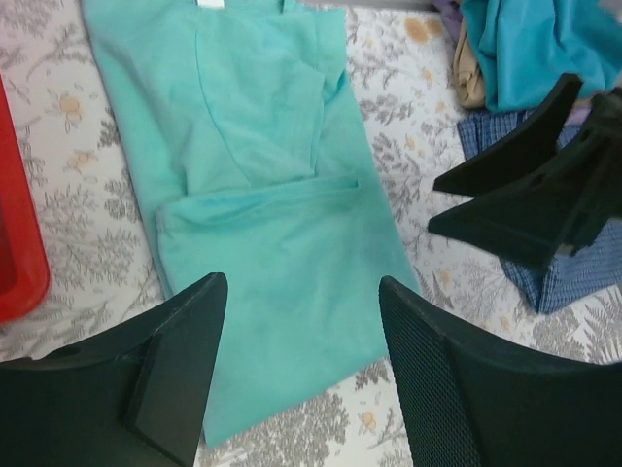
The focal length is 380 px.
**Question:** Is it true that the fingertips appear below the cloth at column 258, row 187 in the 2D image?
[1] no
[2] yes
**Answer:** [2]

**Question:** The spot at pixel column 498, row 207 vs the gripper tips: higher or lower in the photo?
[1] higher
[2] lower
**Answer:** [1]

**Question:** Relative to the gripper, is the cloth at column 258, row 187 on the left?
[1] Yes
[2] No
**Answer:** [1]

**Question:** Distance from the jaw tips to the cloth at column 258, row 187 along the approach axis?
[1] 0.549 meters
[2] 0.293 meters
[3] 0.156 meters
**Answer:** [3]

